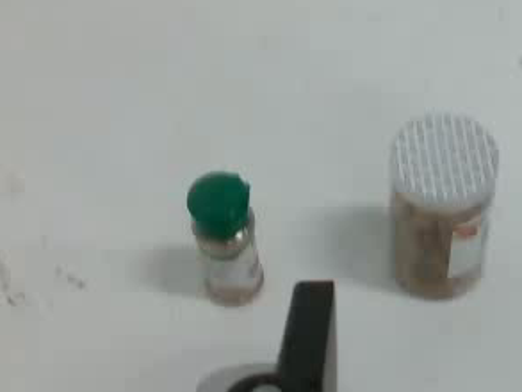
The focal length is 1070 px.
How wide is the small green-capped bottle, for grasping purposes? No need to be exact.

approximately 3cm

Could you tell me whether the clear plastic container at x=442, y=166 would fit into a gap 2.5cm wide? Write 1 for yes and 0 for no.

0

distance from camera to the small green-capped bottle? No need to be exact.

approximately 62cm

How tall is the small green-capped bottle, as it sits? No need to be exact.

approximately 10cm

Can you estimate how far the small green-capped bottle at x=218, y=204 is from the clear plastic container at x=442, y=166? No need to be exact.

approximately 13cm

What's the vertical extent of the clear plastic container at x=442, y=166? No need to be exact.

approximately 12cm

